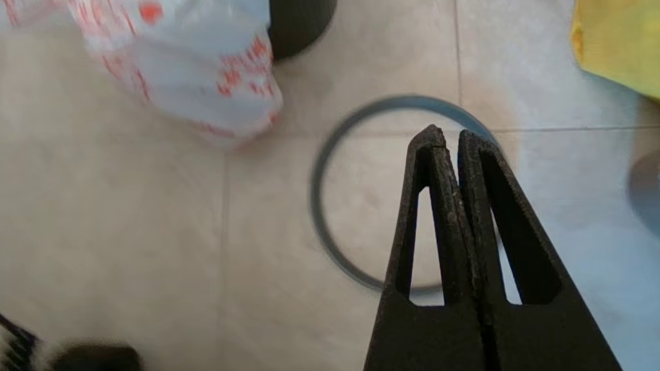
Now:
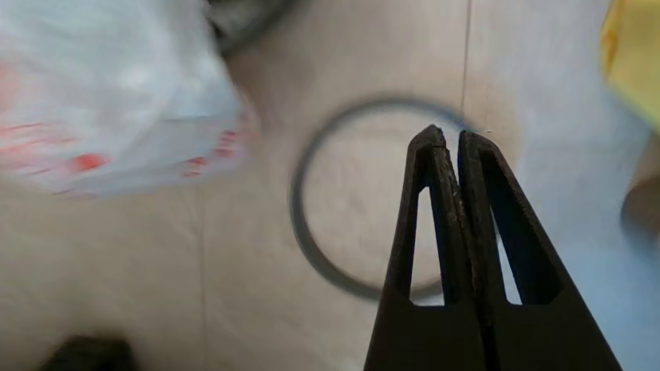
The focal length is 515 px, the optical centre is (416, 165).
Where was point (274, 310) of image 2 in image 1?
[293, 319]
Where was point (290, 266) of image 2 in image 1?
[310, 267]
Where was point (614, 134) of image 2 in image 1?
[602, 118]
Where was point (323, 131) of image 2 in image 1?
[339, 133]
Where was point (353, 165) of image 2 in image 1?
[366, 163]
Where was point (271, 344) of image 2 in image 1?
[290, 359]
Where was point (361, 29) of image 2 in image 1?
[368, 48]
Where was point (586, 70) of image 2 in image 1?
[564, 66]
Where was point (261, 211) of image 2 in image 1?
[282, 212]
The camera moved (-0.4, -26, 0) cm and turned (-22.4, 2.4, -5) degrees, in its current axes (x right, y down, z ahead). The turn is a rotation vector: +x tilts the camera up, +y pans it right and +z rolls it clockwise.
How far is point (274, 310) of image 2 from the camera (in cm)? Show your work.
In image 1: (293, 319)
Lens distortion: small
With the camera's turn undone = (293, 319) rotated by (22.4, -2.4, 5) degrees = (270, 102)
Parallax in y = 102 - 310 = -208 px
Pixels from centre = 102 - 165 = -63 px
Depth = (focal length · move down - pixels from centre · move ahead) / parallax = (515 · (-26) - (-63) · 0) / (-208) = (-13390 - 0) / (-208) = -13390 / (-208) = 64.4 cm
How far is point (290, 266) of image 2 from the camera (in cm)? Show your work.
In image 1: (310, 267)
Lens distortion: small
With the camera's turn undone = (310, 267) rotated by (22.4, -2.4, 5) degrees = (287, 52)
Parallax in y = 52 - 266 = -214 px
Pixels from centre = 52 - 165 = -113 px
Depth = (focal length · move down - pixels from centre · move ahead) / parallax = (515 · (-26) - (-113) · 0) / (-214) = (-13390 - 0) / (-214) = -13390 / (-214) = 62.6 cm
